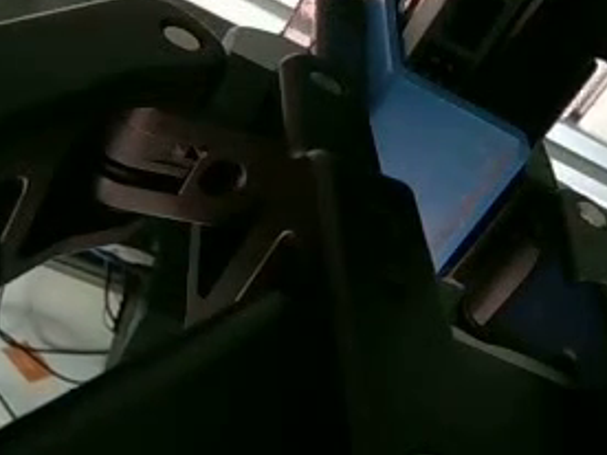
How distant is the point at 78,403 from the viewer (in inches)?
2.81

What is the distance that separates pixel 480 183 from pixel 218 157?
1.75 inches

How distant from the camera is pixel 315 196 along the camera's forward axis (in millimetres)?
96

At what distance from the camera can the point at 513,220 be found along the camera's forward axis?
0.14m

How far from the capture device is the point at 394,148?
5.19 inches

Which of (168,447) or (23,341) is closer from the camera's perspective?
(168,447)

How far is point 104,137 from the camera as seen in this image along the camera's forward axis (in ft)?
0.35

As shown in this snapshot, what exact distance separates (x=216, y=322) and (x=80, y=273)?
1.38 m

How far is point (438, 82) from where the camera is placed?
0.13 metres

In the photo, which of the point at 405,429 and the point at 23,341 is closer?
the point at 405,429

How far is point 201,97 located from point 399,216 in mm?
31

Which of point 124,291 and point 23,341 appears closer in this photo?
point 124,291

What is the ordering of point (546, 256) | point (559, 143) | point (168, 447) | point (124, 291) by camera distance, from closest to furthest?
1. point (168, 447)
2. point (546, 256)
3. point (559, 143)
4. point (124, 291)

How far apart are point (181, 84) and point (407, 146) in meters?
0.04

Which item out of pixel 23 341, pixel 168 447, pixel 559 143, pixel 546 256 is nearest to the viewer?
pixel 168 447

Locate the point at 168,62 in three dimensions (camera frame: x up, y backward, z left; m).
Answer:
(0.020, -0.106, 0.016)

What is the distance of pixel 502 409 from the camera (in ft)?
0.29

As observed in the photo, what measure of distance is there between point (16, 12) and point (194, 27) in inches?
51.22

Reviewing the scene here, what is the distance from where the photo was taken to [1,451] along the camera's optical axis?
0.07 m

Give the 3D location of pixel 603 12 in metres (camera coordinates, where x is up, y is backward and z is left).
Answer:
(0.031, -0.120, -0.043)

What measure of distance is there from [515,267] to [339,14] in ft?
0.17

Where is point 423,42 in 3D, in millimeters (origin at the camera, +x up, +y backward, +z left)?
(28, -127, -18)

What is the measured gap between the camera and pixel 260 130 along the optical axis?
114mm
